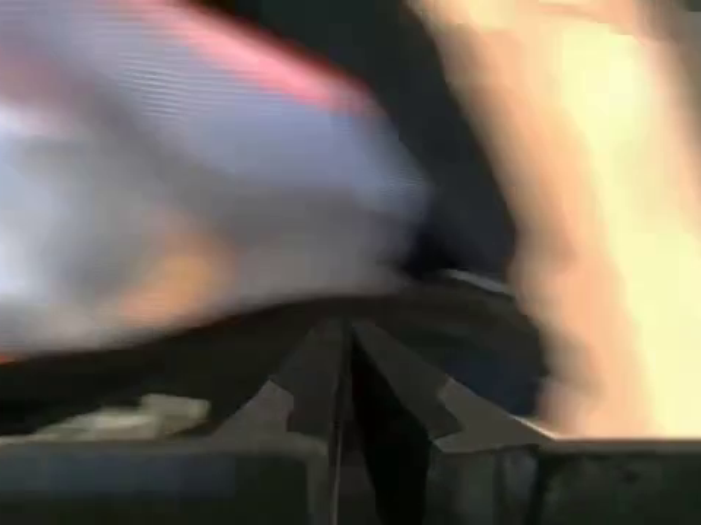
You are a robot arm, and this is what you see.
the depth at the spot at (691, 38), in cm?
Approximately 45.5cm.
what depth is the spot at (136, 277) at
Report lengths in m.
About 0.200m from the camera.
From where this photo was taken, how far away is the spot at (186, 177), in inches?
I'd say 8.3in.
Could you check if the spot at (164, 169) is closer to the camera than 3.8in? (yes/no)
no
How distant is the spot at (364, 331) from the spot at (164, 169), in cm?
About 15.3cm apart.
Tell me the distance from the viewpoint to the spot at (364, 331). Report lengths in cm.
I'd say 9.6cm.
